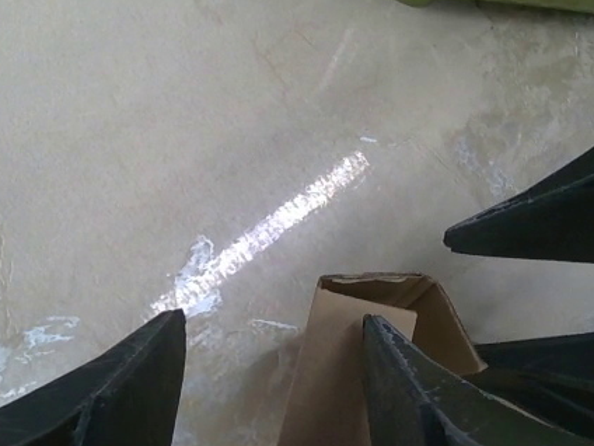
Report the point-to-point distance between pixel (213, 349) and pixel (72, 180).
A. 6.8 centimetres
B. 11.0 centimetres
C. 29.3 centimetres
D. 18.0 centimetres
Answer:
B
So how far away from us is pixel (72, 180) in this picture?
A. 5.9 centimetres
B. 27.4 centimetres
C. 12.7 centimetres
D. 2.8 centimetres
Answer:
B
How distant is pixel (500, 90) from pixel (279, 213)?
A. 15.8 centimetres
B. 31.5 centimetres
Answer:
A
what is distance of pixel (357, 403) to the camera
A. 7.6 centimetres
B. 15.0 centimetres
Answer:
B
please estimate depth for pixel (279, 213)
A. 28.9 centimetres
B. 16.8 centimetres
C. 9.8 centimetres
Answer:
A
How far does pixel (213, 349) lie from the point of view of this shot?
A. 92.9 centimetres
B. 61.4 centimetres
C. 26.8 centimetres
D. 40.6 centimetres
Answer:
C
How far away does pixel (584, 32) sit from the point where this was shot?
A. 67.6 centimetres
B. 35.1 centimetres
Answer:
B
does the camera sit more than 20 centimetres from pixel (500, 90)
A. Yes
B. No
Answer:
A
